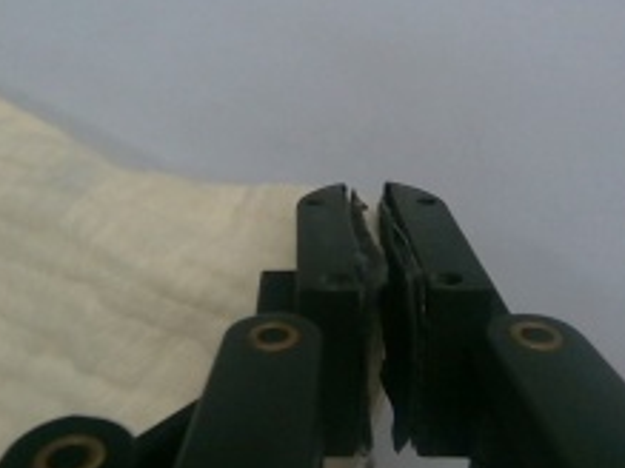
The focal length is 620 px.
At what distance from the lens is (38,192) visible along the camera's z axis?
0.472 ft

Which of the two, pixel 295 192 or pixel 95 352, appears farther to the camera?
pixel 295 192

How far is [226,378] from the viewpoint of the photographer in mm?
67

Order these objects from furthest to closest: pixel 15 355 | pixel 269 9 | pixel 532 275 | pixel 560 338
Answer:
pixel 269 9, pixel 532 275, pixel 15 355, pixel 560 338

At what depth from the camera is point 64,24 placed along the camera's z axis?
0.597 feet

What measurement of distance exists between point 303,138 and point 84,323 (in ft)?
0.240

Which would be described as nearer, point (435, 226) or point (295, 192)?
point (435, 226)

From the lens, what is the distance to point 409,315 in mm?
84

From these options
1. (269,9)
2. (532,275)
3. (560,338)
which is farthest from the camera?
(269,9)

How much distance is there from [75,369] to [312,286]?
5.6 cm

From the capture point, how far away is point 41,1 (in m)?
0.187

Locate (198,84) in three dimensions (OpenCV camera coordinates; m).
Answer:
(-0.032, -0.042, 0.171)

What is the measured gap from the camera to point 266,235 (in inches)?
5.33

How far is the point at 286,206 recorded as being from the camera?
5.58 inches

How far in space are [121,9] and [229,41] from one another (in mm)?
37

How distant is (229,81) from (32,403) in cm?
9.9

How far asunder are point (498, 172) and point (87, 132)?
0.108m

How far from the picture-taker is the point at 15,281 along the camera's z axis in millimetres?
127

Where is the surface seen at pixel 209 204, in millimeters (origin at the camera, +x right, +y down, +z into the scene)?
(-24, -7, 144)

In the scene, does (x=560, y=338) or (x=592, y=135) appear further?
(x=592, y=135)

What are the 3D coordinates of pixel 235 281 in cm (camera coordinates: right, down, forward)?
(-1.5, 0.9, 12.6)

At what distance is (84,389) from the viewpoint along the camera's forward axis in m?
0.109
